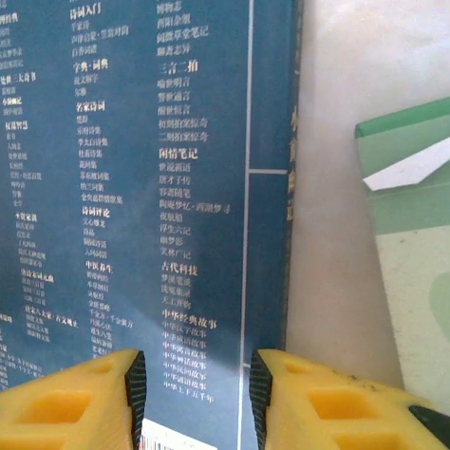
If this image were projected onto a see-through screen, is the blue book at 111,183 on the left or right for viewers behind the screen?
right
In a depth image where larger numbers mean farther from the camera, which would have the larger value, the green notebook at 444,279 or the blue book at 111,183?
the blue book
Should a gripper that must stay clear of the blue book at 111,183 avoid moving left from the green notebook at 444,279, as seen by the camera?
yes
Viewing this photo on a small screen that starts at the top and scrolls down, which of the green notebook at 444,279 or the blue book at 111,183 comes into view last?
the green notebook
